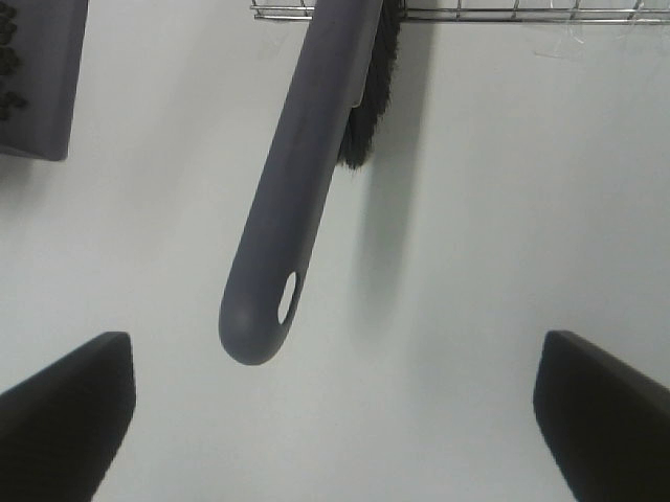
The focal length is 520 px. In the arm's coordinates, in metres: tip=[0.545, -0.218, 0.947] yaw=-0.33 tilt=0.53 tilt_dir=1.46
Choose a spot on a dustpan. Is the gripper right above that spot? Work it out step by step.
Dustpan: pixel (37, 72)
Spot straight below the gripper: (370, 334)
Error right in the image ~ -0.260 m
Error up in the image ~ 0.200 m
Image right, in the arm's axes = (cos(yaw), sin(yaw)) = (cos(-0.33), sin(-0.33)) = (0.946, -0.324)
Image up, in the arm's axes = (-sin(yaw), cos(yaw)) = (0.324, 0.946)
Move = error right * image right + error up * image up = -0.260 * (0.946, -0.324) + 0.200 * (0.324, 0.946) = (-0.181, 0.273) m
Target = tip + move = (0.545, -0.218) + (-0.181, 0.273) = (0.364, 0.055) m
Distance to move = sqrt((-0.181)**2 + 0.273**2) = 0.328 m
Lined up (within 0.02 m)? 0.328 >= 0.02, so no
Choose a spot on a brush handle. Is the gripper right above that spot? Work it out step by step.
Brush handle: pixel (304, 168)
Spot straight below the gripper: (370, 334)
Error right in the image ~ -0.022 m
Error up in the image ~ 0.073 m
Image right, in the arm's axes = (cos(yaw), sin(yaw)) = (cos(-0.33), sin(-0.33)) = (0.946, -0.324)
Image up, in the arm's axes = (-sin(yaw), cos(yaw)) = (0.324, 0.946)
Move = error right * image right + error up * image up = -0.022 * (0.946, -0.324) + 0.073 * (0.324, 0.946) = (0.003, 0.076) m
Target = tip + move = (0.545, -0.218) + (0.003, 0.076) = (0.548, -0.142) m
Distance to move = sqrt(0.003**2 + 0.076**2) = 0.076 m
Lined up (within 0.02 m)? 0.076 >= 0.02, so no
